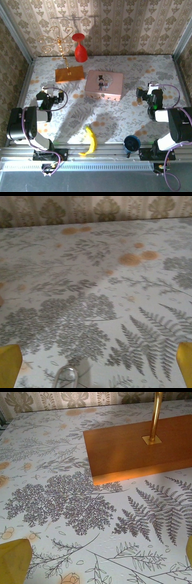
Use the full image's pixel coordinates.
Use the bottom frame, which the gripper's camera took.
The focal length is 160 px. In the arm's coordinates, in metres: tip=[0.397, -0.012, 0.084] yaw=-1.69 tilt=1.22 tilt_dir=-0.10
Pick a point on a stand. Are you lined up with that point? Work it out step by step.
Stand: at (156, 452)
Where the gripper would land, going straight down: (112, 576)
Error right in the picture ≈ 0.071 m
Error up in the picture ≈ 0.158 m
Picture right, in the arm's axes = (cos(yaw), sin(yaw)) = (cos(-1.69), sin(-1.69)) = (-0.119, -0.993)
Picture up, in the arm's axes = (-sin(yaw), cos(yaw)) = (0.993, -0.119)
Move = error right · picture right + error up · picture up = 0.071 · (-0.119, -0.993) + 0.158 · (0.993, -0.119) = (0.148, -0.089) m
Target = tip + move = (0.397, -0.012) + (0.148, -0.089) = (0.545, -0.101) m
Distance to move = √(0.148² + (-0.089)²) = 0.173 m
Lined up (within 0.02 m)? 0.173 ≥ 0.02, so no
